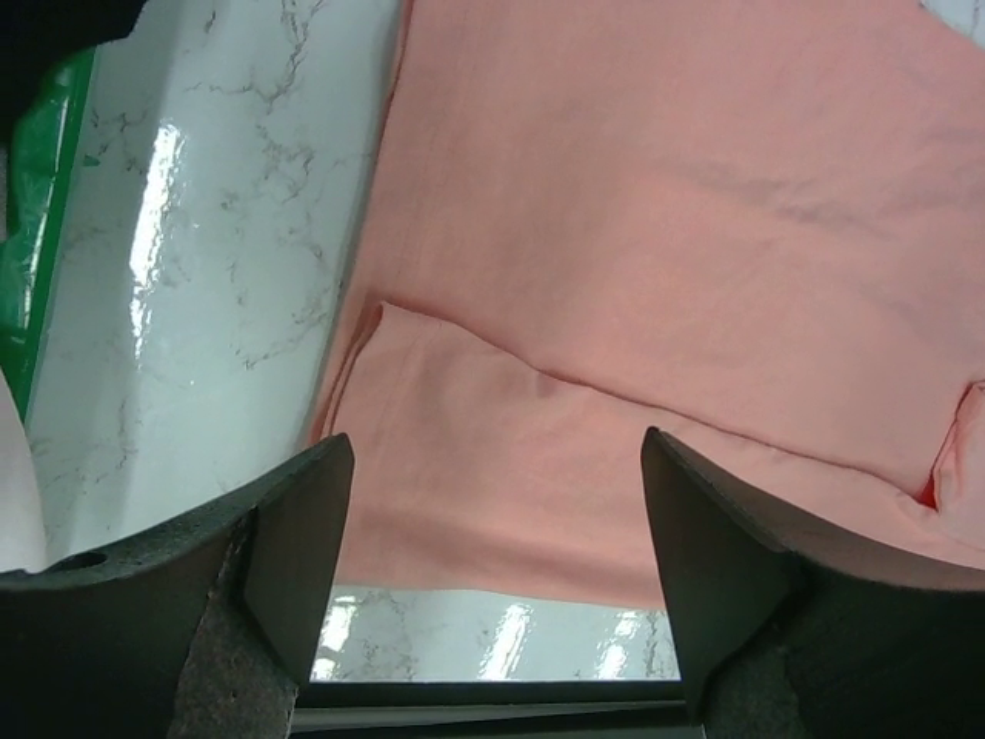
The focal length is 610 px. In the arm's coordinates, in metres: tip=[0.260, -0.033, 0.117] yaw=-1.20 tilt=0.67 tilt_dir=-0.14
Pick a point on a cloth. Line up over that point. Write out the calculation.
Cloth: at (693, 219)
Going straight down, the gripper lands at: (406, 347)
Offset right in the image ≈ 0.138 m
Offset up in the image ≈ 0.045 m
Image right, in the arm's axes = (cos(yaw), sin(yaw)) = (cos(-1.20), sin(-1.20)) = (0.362, -0.932)
Image up, in the arm's axes = (-sin(yaw), cos(yaw)) = (0.932, 0.362)
Move = offset right × image right + offset up × image up = 0.138 × (0.362, -0.932) + 0.045 × (0.932, 0.362) = (0.092, -0.112) m
Target = tip + move = (0.260, -0.033) + (0.092, -0.112) = (0.352, -0.145) m
Length of the move = √(0.092² + (-0.112)²) = 0.145 m
Lined up before the move (within 0.02 m)? 0.145 ≥ 0.02, so no
